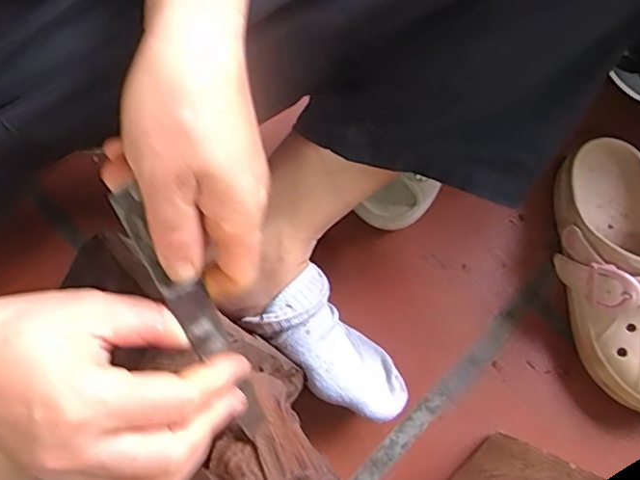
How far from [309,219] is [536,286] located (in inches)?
9.67

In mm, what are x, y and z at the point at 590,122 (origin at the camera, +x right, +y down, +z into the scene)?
(288, -125, 571)

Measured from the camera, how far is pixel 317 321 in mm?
420

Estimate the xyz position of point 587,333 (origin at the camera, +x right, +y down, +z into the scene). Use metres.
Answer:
(0.231, 0.081, 0.463)

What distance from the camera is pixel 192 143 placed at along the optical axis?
0.220 metres

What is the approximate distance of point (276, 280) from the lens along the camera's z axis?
15.93 inches

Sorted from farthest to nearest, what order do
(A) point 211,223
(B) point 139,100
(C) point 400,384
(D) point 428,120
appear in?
(C) point 400,384
(D) point 428,120
(A) point 211,223
(B) point 139,100

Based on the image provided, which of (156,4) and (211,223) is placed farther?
(211,223)

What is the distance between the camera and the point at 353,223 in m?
0.522

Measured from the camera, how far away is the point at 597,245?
44.7 centimetres

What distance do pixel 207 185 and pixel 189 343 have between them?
0.086 metres

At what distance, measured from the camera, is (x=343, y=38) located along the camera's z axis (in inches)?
13.12

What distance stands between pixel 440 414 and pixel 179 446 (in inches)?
11.79

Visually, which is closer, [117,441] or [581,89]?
[117,441]

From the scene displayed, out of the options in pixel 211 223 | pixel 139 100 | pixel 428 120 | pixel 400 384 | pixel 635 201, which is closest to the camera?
pixel 139 100

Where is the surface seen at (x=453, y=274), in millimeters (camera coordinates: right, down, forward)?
(125, 32, 509)

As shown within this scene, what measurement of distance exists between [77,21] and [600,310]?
1.407ft

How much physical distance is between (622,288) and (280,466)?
1.007 ft

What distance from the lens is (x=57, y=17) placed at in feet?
0.856

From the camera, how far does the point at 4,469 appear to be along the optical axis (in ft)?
1.319

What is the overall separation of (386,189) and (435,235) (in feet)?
0.230

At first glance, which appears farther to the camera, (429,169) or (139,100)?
(429,169)

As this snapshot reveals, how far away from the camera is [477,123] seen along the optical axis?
0.367 metres
